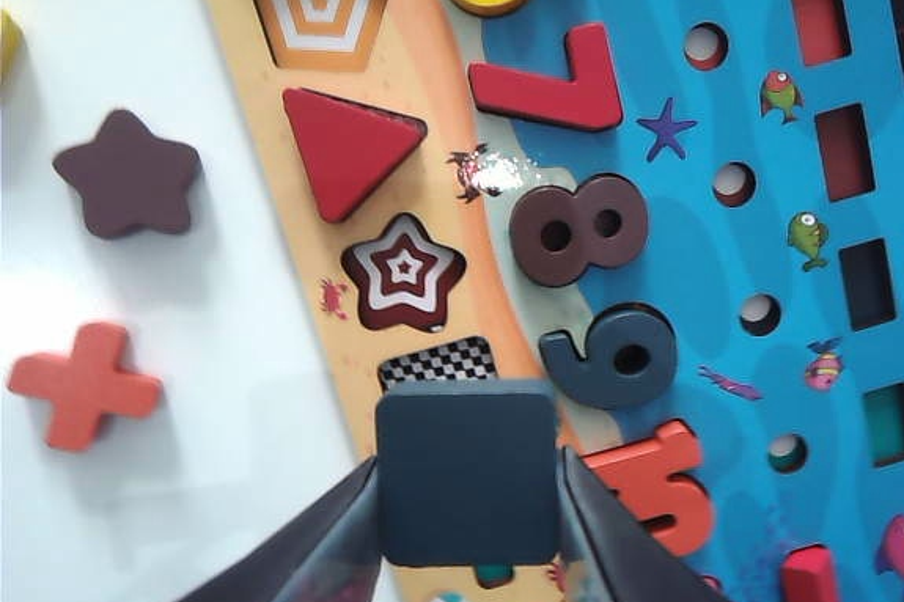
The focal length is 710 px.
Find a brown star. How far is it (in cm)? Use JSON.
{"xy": [131, 176], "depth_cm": 18.4}
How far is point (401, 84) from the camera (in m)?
0.196
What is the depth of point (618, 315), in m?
0.204
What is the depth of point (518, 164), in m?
0.201
